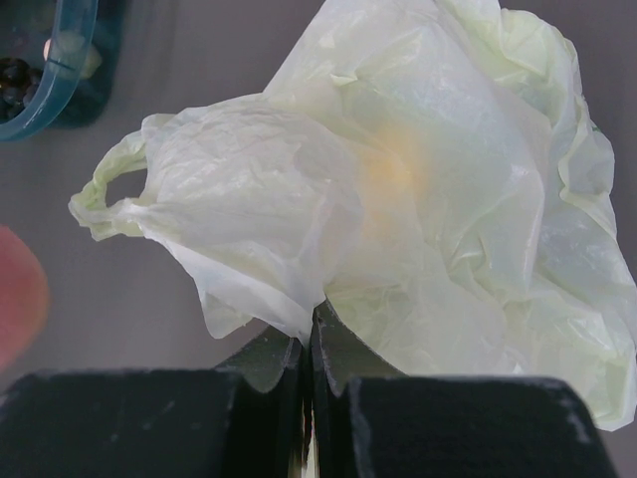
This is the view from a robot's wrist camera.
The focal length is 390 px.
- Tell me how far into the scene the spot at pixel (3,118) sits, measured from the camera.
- 15.5 in
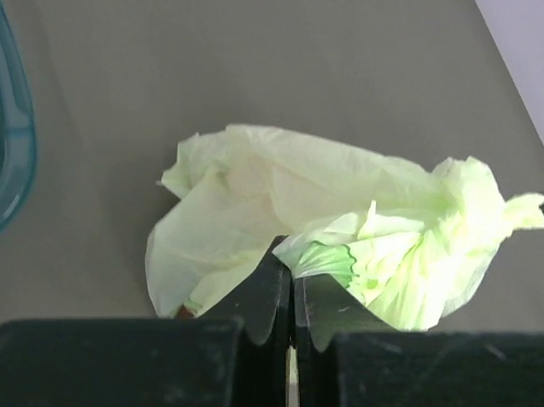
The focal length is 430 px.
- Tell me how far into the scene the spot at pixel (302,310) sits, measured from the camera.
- 3.3 in
